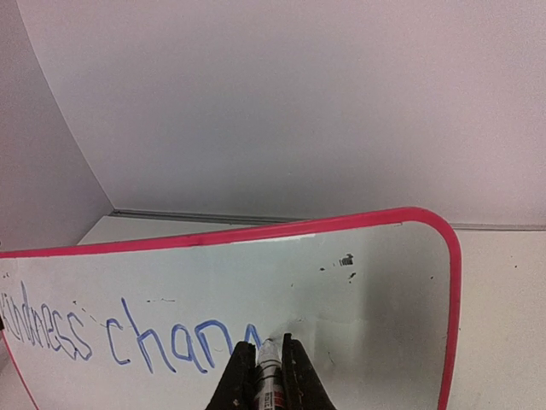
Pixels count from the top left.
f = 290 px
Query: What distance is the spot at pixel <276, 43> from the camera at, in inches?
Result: 14.8 in
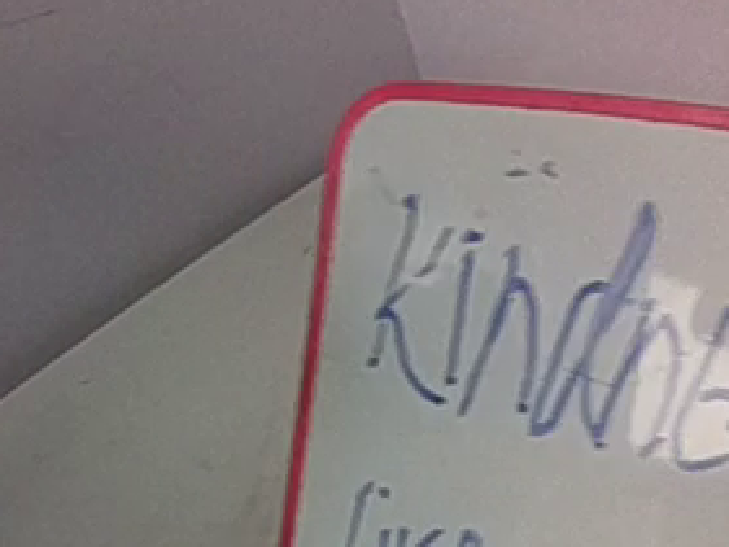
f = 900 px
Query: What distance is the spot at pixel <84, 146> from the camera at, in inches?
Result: 28.5 in
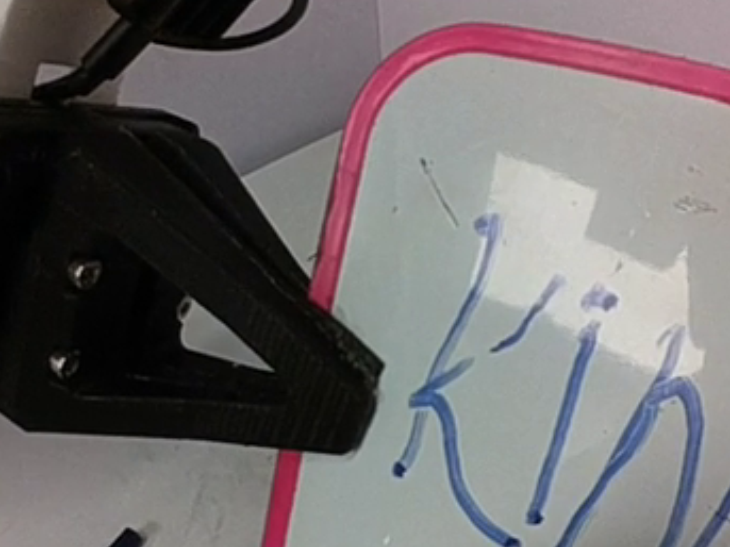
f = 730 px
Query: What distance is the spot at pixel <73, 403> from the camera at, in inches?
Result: 6.0 in
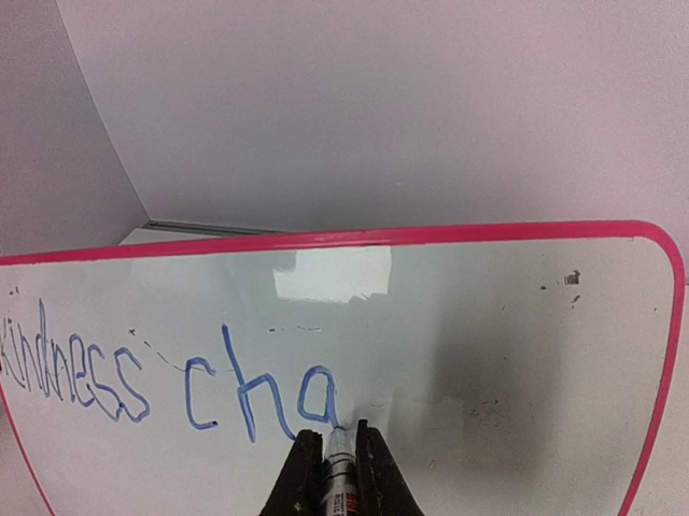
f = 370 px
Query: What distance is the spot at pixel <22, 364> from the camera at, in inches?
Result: 7.6 in
